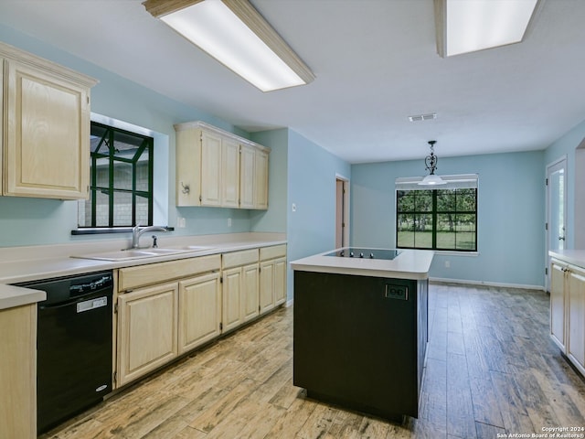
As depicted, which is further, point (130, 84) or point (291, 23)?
point (130, 84)

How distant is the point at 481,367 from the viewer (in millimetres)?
2580

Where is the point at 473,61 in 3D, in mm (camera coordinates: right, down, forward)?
(1365, -1192, 2398)

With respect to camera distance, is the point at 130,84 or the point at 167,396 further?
the point at 130,84

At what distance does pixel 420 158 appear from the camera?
20.2 feet

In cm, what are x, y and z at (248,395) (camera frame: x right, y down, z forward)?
(-30, 120, 216)

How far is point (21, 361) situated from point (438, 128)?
4514mm

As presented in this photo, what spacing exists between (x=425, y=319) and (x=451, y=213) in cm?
400

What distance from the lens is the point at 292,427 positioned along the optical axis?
71.6 inches

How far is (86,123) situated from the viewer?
2156 millimetres

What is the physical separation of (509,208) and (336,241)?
315 cm

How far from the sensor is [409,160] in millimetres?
6297

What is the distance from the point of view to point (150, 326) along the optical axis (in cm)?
230

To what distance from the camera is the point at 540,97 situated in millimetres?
3061

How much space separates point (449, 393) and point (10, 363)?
244 centimetres

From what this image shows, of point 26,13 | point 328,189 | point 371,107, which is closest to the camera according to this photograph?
point 26,13

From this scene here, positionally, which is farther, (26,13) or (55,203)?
(55,203)

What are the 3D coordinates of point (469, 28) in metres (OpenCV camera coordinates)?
(1.01, -1.09, 1.81)

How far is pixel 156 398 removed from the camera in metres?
2.10

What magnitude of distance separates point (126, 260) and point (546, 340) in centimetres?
384

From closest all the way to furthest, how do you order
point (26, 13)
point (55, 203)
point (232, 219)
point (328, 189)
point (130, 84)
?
point (26, 13) → point (55, 203) → point (130, 84) → point (232, 219) → point (328, 189)

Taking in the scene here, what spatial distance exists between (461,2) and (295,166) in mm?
3005

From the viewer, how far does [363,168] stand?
22.0ft
